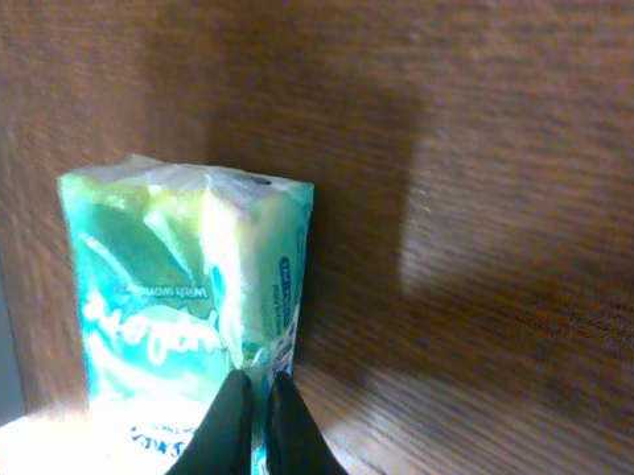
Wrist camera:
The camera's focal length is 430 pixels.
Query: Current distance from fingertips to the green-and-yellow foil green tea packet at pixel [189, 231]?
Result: My estimate: 4.0cm.
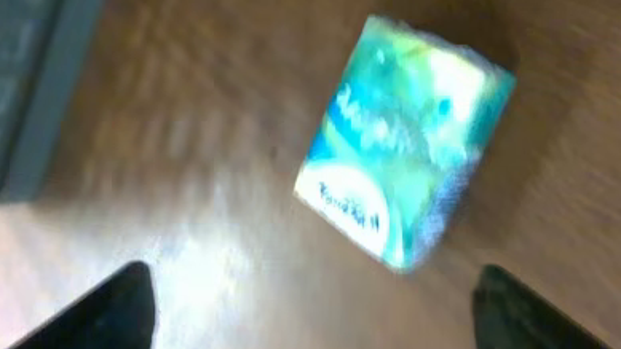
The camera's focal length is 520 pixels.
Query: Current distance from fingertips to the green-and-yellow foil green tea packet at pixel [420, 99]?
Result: My estimate: 9.8cm.
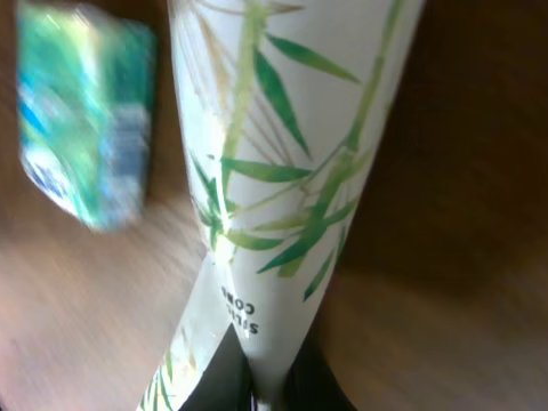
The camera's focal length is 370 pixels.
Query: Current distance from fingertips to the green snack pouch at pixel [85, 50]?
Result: My estimate: 11.2cm.
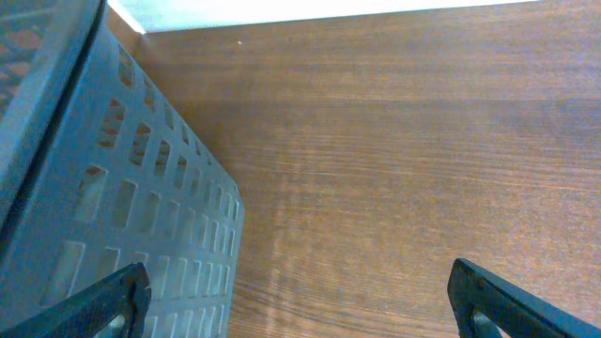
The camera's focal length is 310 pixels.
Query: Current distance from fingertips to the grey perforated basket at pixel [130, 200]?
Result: My estimate: 11.7cm.
